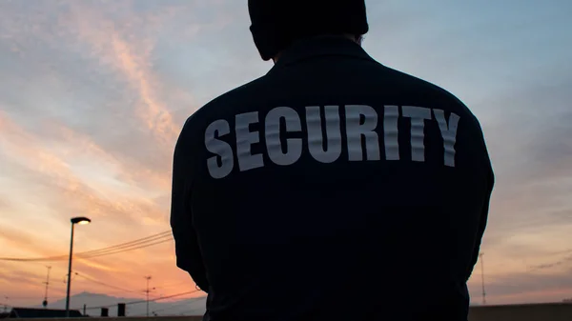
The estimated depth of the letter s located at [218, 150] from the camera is 1.51 m.
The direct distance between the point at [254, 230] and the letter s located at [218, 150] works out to 0.16 m.
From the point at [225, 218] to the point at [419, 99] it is 0.39 m.
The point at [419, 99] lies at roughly 1.52 m from the camera.
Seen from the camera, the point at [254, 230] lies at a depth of 1.45 m.
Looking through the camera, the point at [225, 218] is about 1.47 m away.
